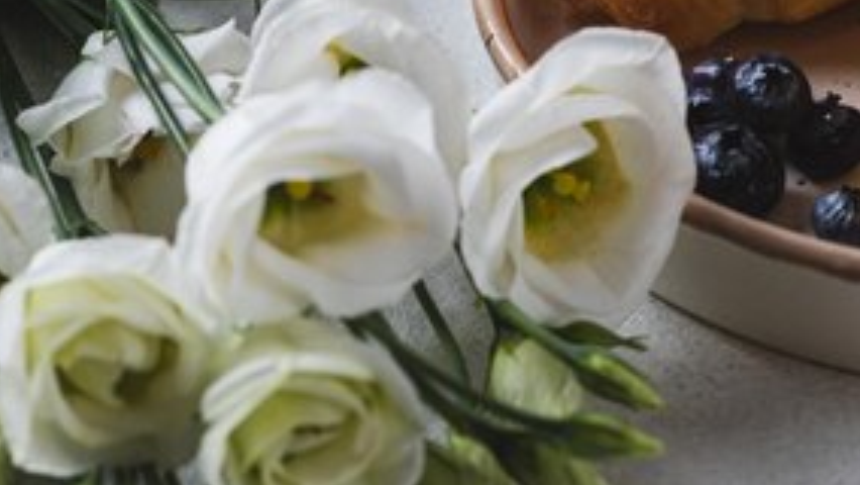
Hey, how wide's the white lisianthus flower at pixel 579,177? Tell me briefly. The real width of the white lisianthus flower at pixel 579,177 is roughly 5.5 centimeters.
